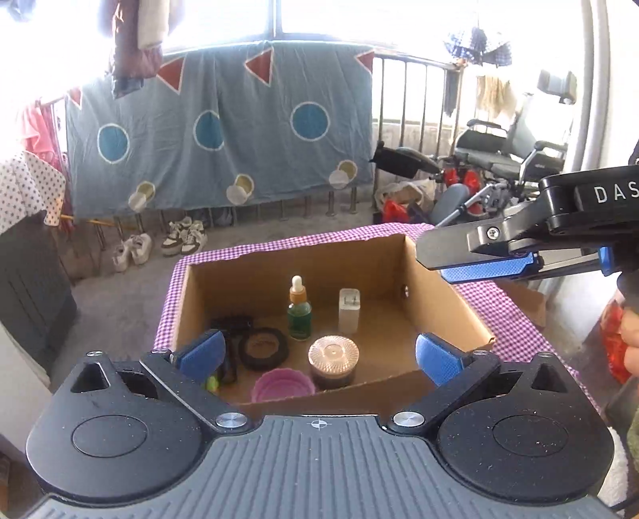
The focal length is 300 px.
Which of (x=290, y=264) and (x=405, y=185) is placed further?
(x=405, y=185)

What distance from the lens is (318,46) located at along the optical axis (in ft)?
3.948

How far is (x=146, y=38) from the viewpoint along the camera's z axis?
0.627m

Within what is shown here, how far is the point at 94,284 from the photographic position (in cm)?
119.3

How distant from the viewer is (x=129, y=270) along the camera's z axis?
129.6 cm

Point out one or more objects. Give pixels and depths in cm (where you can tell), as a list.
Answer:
- wheelchair (499, 156)
- ribbed clear lid (334, 361)
- pink bowl (284, 385): 31.1 cm
- purple checked cloth (515, 319): 40.9 cm

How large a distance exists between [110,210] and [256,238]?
86.5cm

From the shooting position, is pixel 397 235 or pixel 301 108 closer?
pixel 397 235

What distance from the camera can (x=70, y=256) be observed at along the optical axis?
49.46 inches

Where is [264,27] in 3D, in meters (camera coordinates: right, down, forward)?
(-0.283, -1.201, 1.161)

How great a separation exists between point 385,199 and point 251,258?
4.795ft

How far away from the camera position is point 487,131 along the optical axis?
133.1cm

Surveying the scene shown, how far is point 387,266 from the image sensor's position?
42.0 centimetres

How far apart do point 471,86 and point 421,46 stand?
0.429 metres

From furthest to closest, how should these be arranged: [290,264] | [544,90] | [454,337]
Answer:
1. [544,90]
2. [290,264]
3. [454,337]

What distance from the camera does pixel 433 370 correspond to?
0.110 metres

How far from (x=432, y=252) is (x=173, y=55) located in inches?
60.42

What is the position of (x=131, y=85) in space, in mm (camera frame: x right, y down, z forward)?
(-713, -673, 819)
